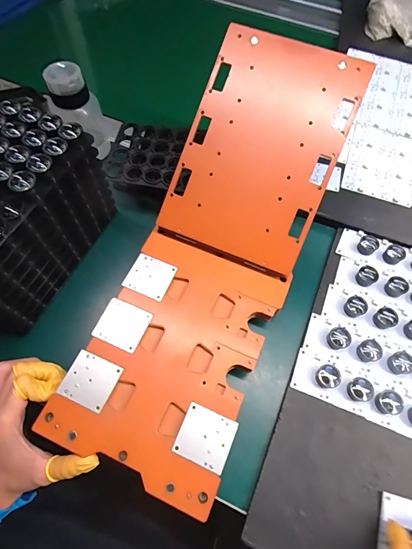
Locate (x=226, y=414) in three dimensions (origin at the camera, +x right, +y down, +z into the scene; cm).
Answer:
(1.9, 12.9, 29.3)

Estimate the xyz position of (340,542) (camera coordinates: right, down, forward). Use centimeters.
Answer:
(11.7, 23.4, 27.6)

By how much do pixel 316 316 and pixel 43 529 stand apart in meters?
0.477

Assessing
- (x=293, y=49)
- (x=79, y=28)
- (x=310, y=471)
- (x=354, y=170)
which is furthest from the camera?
(x=79, y=28)

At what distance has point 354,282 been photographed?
0.383m

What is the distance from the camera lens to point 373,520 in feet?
0.924

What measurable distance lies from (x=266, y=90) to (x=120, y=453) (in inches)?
15.12

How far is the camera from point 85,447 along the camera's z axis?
278mm

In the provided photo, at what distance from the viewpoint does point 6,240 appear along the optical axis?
0.271 meters

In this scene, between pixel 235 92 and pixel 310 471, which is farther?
pixel 235 92

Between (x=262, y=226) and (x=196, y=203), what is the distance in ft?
0.251

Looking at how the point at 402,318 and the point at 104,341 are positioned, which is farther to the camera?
the point at 402,318

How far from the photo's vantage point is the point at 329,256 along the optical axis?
1.321 ft

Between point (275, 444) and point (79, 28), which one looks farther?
point (79, 28)

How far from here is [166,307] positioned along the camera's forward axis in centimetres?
33.8

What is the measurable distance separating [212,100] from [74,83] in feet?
0.535

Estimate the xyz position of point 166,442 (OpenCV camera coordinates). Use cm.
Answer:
(-3.5, 14.9, 28.2)

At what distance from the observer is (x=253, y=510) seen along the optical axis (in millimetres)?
285

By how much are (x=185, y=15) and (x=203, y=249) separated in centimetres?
84.3

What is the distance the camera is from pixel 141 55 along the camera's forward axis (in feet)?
3.075

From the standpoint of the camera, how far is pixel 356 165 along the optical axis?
45.1 centimetres

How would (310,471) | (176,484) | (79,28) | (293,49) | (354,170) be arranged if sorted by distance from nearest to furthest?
(176,484), (310,471), (293,49), (354,170), (79,28)

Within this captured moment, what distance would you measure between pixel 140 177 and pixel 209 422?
28.8 centimetres
